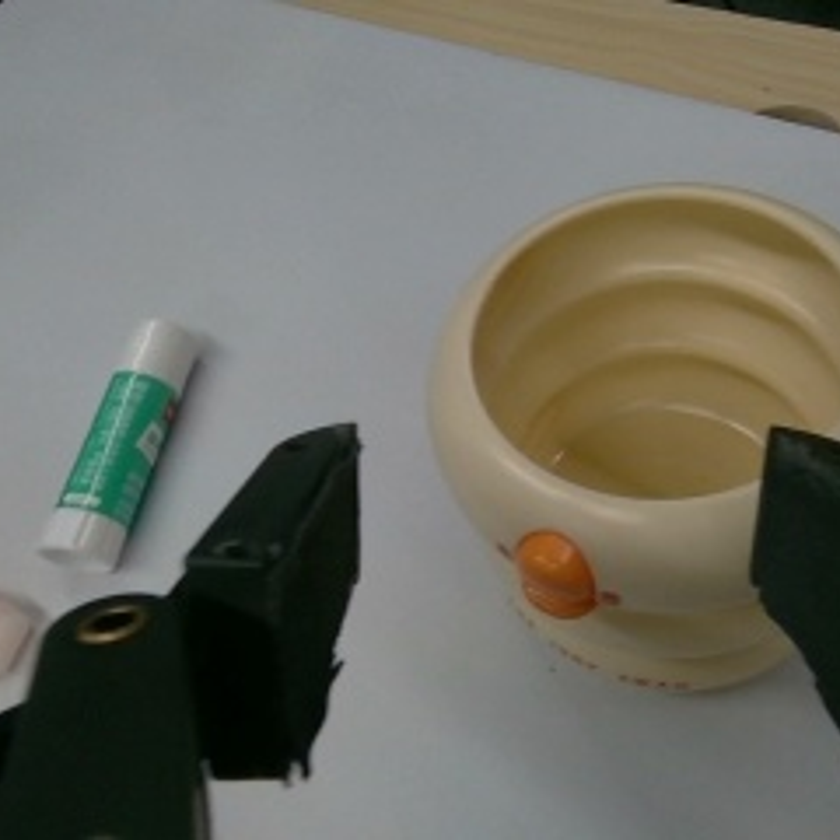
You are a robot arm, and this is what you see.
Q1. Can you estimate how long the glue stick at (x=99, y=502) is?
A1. ~96 mm

